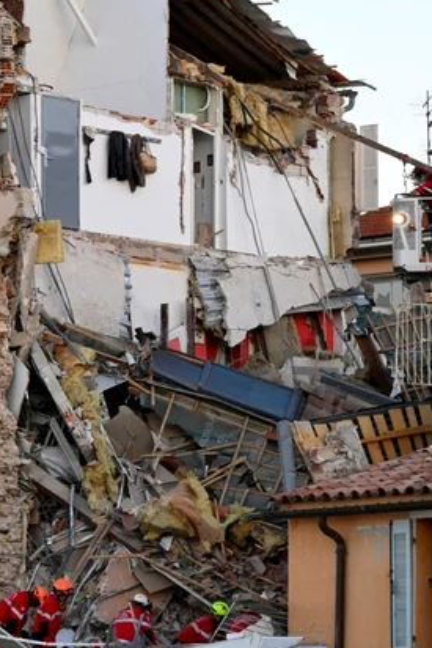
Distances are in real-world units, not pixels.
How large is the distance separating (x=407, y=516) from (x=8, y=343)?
7833mm

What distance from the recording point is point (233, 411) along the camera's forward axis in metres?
29.0

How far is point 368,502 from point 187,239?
1111 cm

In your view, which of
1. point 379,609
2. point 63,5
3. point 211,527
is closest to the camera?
point 379,609

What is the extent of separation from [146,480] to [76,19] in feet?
26.4

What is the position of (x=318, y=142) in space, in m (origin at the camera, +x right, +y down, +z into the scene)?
(1.72, -3.06, 36.74)

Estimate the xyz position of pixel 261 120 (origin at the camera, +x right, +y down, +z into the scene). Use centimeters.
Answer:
(74, -330, 3535)

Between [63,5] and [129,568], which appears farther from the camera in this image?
[63,5]

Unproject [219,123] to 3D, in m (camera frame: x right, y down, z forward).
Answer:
(0.05, -3.13, 34.06)

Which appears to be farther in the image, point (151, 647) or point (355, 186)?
point (355, 186)

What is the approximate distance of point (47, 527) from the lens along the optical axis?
28536 millimetres

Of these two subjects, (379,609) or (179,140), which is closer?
(379,609)

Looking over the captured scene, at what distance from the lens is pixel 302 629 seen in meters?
23.7

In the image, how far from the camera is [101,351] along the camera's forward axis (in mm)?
29835

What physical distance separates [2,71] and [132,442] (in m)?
5.36

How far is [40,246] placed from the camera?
2912 cm

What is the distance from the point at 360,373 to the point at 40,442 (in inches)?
260

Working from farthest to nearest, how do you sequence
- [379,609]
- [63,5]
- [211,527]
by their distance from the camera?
[63,5] → [211,527] → [379,609]

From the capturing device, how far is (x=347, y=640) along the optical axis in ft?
76.4

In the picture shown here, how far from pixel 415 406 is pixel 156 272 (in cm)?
526

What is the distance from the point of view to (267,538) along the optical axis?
89.5 feet

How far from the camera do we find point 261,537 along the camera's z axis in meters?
27.4

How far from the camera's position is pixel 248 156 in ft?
115
